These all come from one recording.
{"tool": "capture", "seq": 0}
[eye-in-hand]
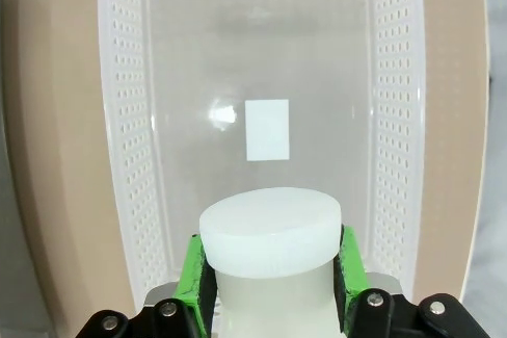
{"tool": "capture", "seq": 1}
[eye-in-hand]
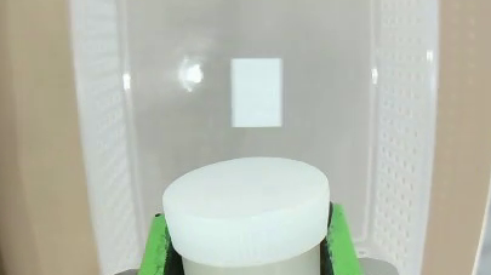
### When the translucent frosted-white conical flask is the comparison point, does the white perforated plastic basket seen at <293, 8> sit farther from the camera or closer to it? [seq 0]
farther

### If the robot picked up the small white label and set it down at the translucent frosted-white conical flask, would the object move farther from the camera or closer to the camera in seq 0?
closer

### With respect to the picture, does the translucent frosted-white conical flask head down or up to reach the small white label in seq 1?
up

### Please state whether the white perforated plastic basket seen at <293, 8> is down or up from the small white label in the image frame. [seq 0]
up

